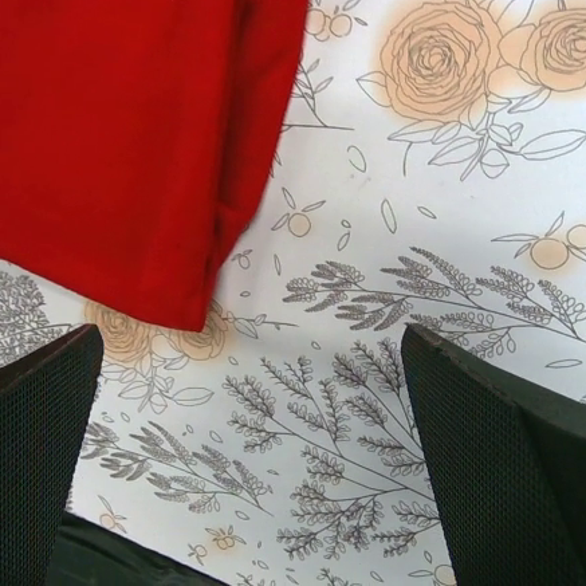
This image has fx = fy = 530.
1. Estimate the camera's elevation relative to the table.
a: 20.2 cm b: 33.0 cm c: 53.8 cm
a
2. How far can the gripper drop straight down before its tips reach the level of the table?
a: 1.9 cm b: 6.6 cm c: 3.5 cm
b
